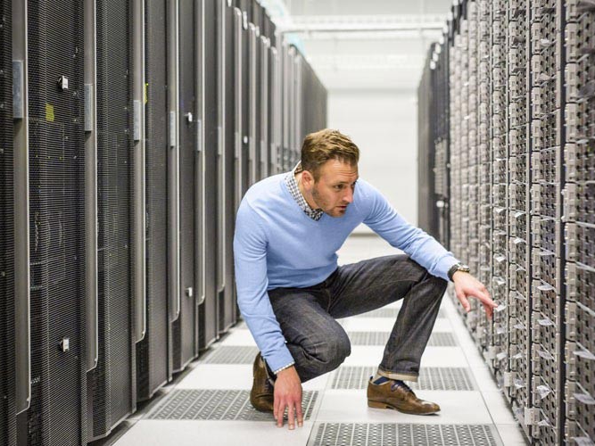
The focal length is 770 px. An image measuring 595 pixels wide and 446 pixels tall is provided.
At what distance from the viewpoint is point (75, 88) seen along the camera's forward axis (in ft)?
8.61

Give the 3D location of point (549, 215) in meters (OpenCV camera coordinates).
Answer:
(0.77, -0.02, 2.35)

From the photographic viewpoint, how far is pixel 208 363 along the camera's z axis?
4288 mm

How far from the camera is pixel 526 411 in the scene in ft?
8.79

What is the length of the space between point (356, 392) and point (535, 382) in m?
1.14

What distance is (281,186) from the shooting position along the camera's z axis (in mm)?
3123

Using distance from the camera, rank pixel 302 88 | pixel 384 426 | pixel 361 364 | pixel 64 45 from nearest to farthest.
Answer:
1. pixel 64 45
2. pixel 384 426
3. pixel 361 364
4. pixel 302 88

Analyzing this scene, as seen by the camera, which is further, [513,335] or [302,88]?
[302,88]

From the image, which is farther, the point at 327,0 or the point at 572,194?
the point at 327,0

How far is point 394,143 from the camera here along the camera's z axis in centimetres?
1593

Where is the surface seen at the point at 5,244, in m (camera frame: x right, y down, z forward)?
(-0.79, 0.06, 2.11)

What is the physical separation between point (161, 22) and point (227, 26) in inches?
58.3

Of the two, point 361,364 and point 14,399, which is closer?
point 14,399

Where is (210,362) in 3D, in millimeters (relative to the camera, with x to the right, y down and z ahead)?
(-482, 779, 4307)

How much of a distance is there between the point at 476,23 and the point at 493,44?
2.82ft

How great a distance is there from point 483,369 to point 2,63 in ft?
9.35

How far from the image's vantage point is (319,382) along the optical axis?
375 centimetres

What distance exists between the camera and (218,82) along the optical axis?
482cm

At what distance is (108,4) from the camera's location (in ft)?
9.70

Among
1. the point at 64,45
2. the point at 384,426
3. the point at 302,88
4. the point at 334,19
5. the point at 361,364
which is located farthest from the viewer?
the point at 334,19

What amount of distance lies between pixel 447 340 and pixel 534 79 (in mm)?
2624

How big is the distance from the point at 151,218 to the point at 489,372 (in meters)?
1.87

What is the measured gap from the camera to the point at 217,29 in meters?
4.76
